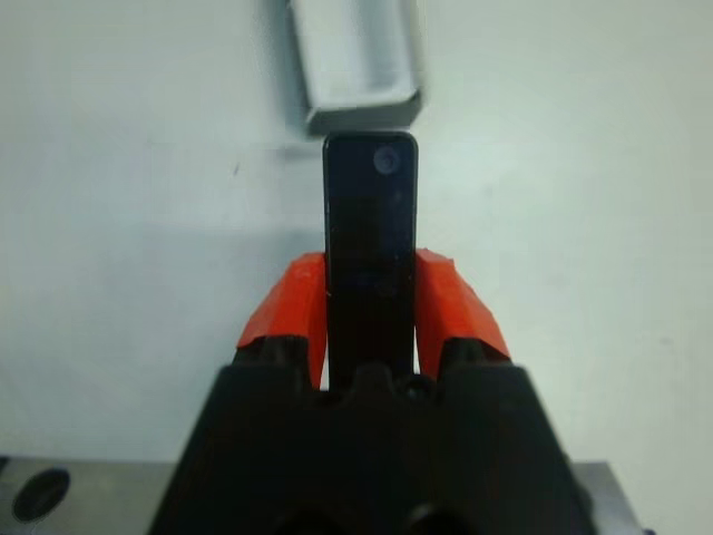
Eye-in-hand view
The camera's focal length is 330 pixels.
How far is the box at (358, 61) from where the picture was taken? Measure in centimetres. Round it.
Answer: ~13 cm
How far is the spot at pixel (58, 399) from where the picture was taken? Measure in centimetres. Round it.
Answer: ~14 cm
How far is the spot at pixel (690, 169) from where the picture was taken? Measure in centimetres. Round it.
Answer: ~19 cm
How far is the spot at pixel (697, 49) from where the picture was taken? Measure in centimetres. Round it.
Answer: ~18 cm
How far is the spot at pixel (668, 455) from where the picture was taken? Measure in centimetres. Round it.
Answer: ~19 cm
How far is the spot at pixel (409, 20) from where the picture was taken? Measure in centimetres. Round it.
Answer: ~13 cm
